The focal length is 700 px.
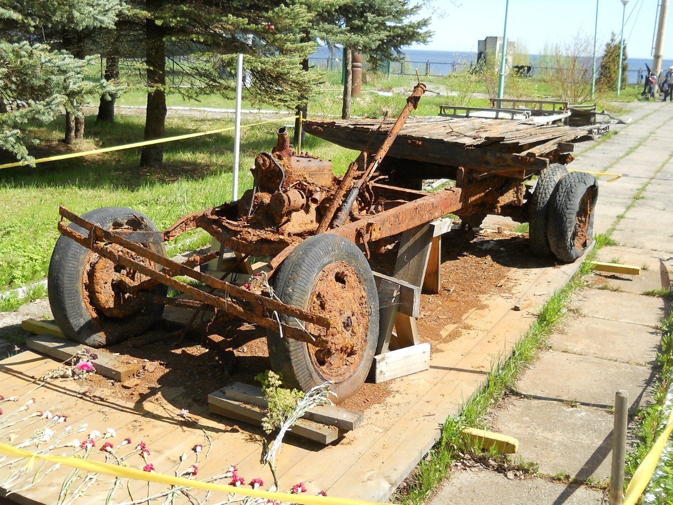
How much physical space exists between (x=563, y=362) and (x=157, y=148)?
26.4ft

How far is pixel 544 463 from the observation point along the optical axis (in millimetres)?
3975

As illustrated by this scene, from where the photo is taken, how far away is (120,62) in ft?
34.9

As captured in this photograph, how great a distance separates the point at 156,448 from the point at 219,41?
751cm

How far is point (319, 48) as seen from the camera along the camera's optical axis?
476 inches

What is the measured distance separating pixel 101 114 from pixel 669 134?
15.0 metres

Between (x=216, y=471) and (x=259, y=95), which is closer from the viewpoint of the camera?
(x=216, y=471)

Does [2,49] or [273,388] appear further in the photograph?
[2,49]

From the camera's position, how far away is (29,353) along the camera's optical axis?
473cm

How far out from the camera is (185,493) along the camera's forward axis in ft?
10.6

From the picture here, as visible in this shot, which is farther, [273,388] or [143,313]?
[143,313]

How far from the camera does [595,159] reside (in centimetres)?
1526

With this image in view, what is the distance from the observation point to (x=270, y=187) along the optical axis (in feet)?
15.9

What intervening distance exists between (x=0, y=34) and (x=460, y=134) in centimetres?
552

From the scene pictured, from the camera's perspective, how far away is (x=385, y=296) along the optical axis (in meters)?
4.80

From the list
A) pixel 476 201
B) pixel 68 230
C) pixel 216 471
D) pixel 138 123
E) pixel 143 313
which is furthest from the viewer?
pixel 138 123

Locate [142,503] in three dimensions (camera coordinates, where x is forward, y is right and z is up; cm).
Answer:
(320, -89, -115)

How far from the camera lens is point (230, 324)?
5.33 metres

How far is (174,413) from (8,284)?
310cm

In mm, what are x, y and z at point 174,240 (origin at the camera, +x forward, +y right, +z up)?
(7582, -1759, 128)

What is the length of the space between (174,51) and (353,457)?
920 cm

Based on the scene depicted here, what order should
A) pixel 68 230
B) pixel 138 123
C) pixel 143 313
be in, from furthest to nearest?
pixel 138 123, pixel 143 313, pixel 68 230

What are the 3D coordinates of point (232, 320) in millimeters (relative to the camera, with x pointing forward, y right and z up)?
(5312, -793, -513)
